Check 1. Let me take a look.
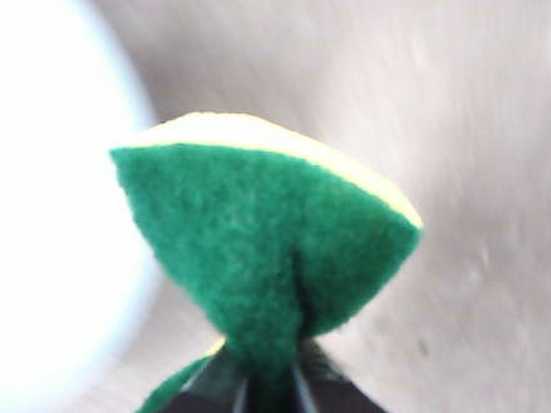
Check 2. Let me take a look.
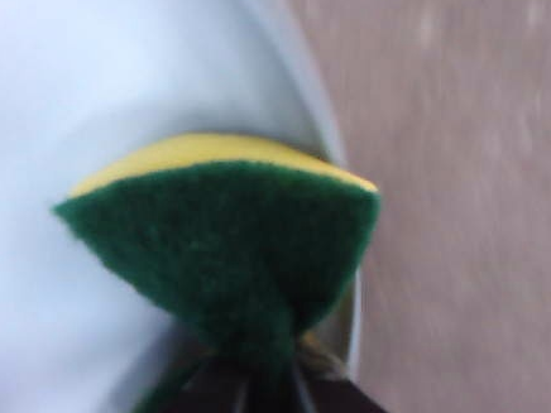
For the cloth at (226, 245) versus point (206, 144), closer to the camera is the cloth at (226, 245).
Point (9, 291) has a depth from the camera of 213 millimetres.
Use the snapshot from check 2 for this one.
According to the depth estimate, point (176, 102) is 218 millimetres from the camera.
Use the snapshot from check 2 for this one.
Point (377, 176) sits 331 millimetres from the camera.
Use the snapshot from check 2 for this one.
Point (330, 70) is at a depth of 339 millimetres.
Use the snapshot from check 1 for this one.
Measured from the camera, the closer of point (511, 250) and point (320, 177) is point (320, 177).
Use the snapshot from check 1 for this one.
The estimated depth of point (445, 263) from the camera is 296 millimetres.
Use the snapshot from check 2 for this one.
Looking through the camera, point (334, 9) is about 350 millimetres away.
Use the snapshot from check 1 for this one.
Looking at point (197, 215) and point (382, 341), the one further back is point (382, 341).
